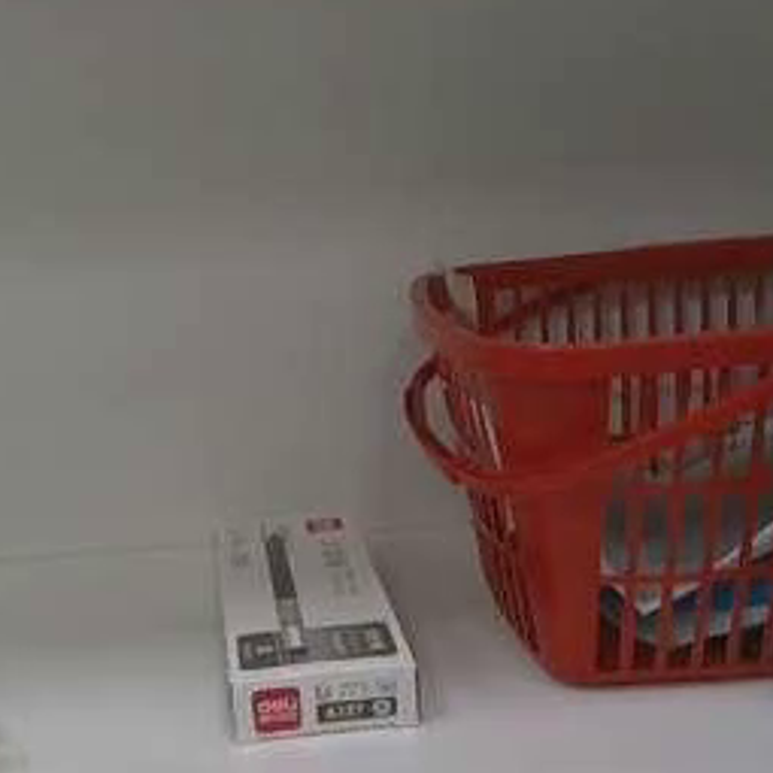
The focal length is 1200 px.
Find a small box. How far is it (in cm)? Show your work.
Pixel: (316, 641)
Endpoints: (226, 633), (395, 617)
Apparent span = √((395 − 226)² + (633 − 617)²) = 170 px
Actual span ≈ 5.6 cm
Depth = focal length × actual span / apparent span = 1200 × 5.6 / 170 = 39.5 cm
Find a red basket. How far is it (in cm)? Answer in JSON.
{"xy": [680, 450], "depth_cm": 33.6}
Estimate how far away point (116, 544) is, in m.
0.545
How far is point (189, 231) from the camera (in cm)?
49.3
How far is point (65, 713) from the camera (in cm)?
40.4
